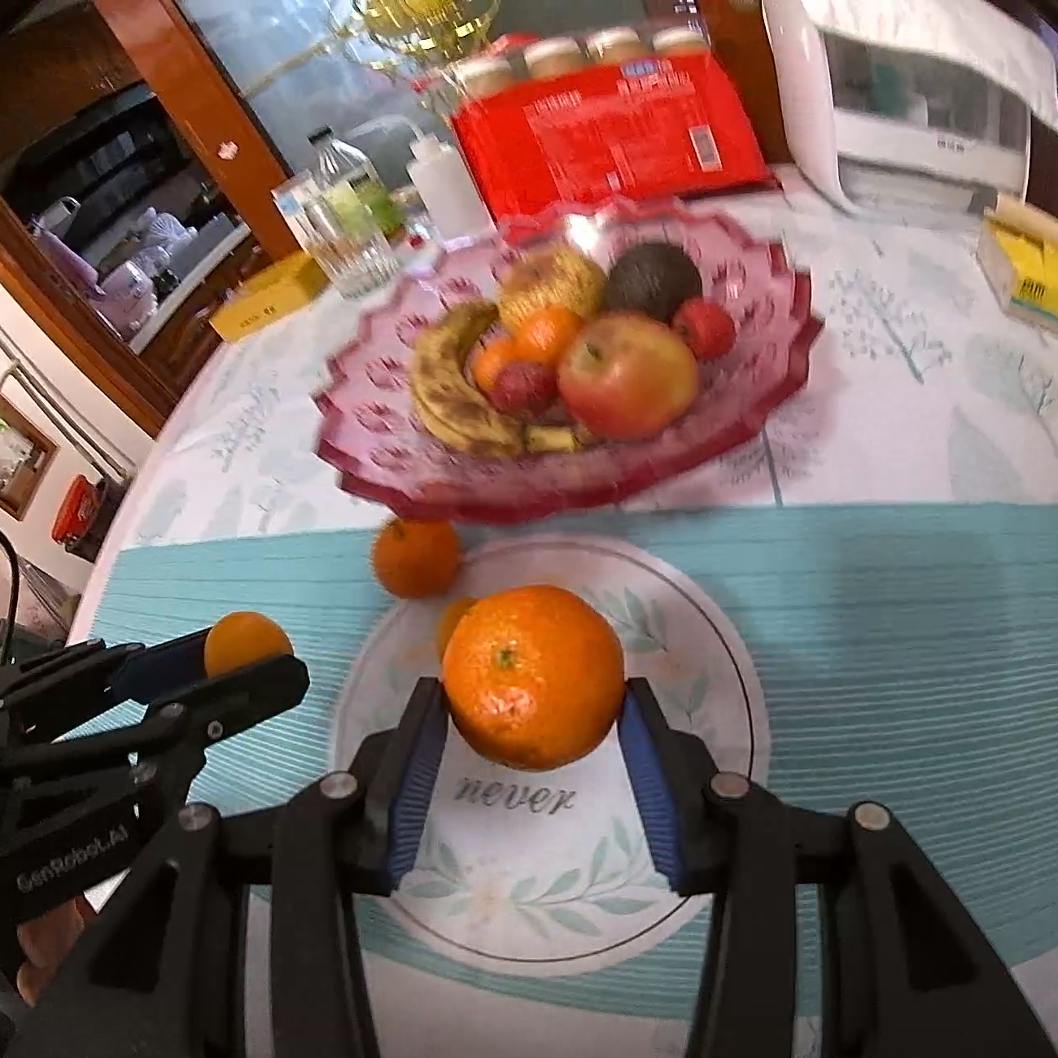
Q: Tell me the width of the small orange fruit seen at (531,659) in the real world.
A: 42 millimetres
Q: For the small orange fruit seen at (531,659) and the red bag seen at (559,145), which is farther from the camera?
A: the red bag
